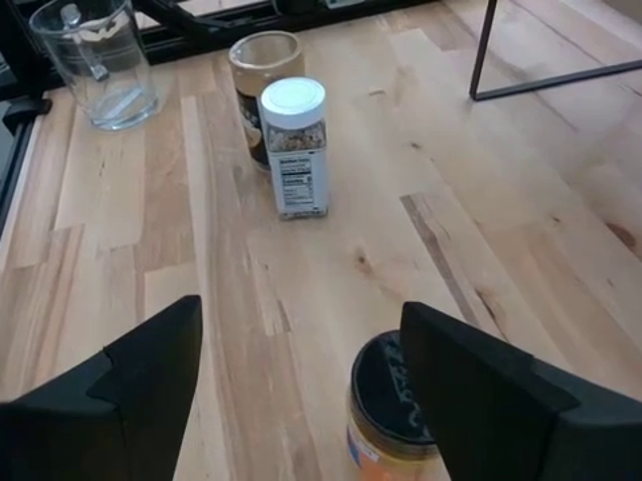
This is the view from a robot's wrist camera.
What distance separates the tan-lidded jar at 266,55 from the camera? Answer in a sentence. The range from the camera to the tan-lidded jar at 266,55 is 13.7 inches.
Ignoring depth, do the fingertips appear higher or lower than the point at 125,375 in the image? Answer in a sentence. The fingertips are higher in the image.
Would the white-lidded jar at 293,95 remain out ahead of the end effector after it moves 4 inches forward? yes
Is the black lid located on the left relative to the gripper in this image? no
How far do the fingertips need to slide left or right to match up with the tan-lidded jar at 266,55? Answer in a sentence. The lateral move that lines the hand up with the tan-lidded jar at 266,55 is 0.4 inches to the left.
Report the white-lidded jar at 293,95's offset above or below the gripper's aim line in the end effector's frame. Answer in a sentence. In the end effector frame, the vertical misalignment between the approach axis and the white-lidded jar at 293,95 is 1.8 inches up.
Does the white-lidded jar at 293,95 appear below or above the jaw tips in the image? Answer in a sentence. In the image, the white-lidded jar at 293,95 is above the jaw tips.
